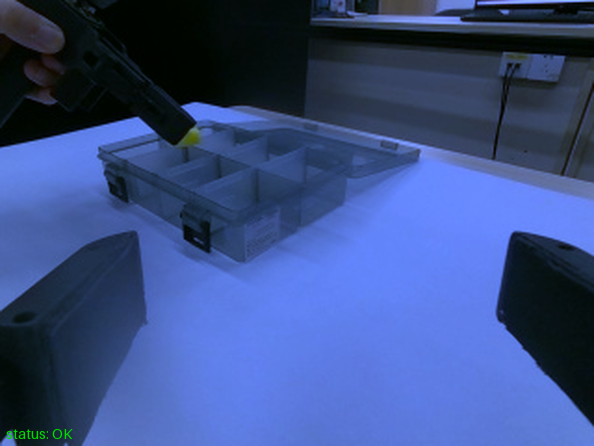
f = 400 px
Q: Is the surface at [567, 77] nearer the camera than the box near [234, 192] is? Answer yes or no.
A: no
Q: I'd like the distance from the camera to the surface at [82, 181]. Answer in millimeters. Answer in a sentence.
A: That's 403 mm.
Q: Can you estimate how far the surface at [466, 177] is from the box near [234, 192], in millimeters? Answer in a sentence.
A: I get 238 mm.
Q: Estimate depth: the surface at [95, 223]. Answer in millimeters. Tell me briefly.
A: Estimated at 325 mm.
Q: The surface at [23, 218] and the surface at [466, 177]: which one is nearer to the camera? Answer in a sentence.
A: The surface at [23, 218] is nearer the lens.
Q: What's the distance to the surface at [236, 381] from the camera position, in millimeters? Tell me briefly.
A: Maybe 193 mm.
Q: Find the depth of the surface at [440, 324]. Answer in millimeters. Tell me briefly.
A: Close to 228 mm.
